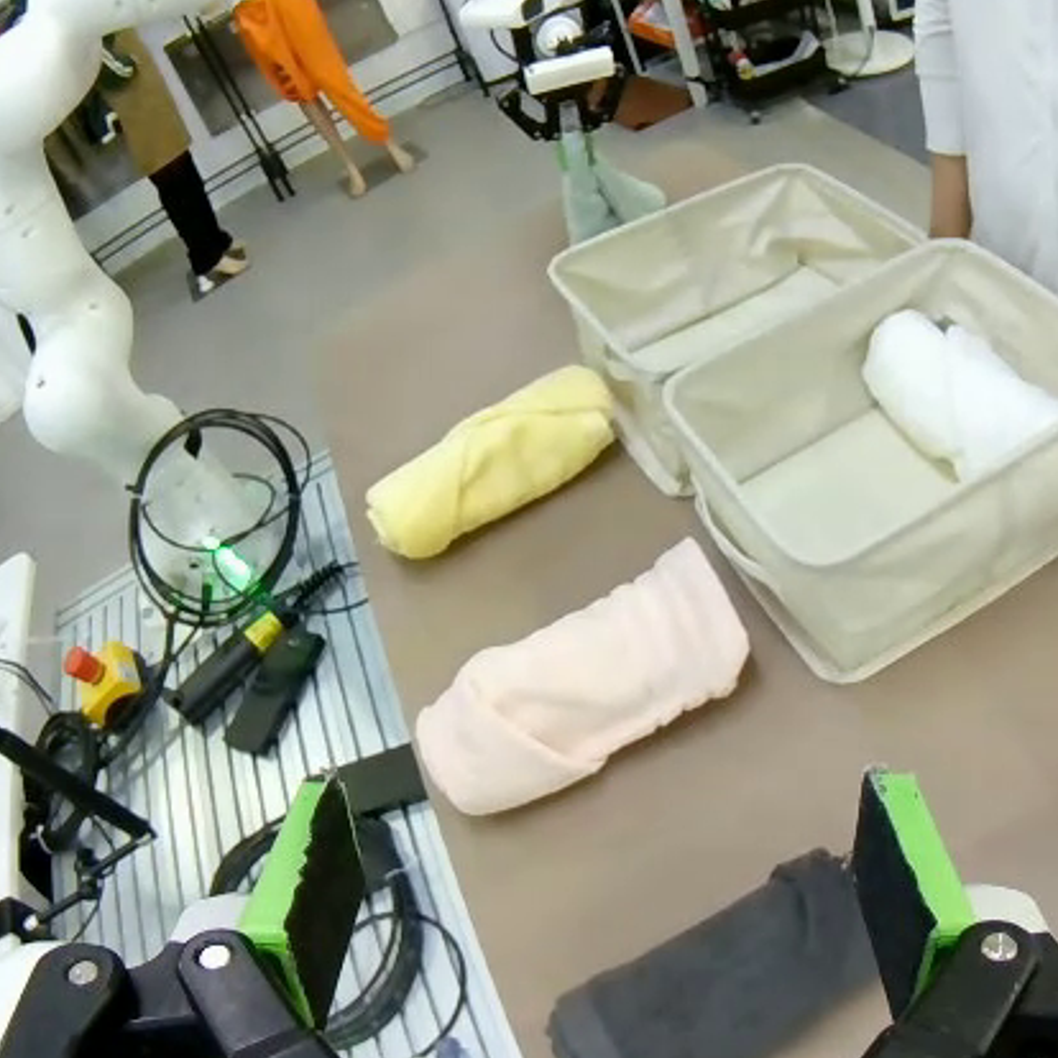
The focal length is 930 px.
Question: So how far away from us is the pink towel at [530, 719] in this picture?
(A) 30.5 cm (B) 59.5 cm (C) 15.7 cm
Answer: B

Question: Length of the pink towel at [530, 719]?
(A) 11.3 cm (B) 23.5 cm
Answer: B

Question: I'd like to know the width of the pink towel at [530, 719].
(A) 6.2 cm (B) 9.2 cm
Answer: B

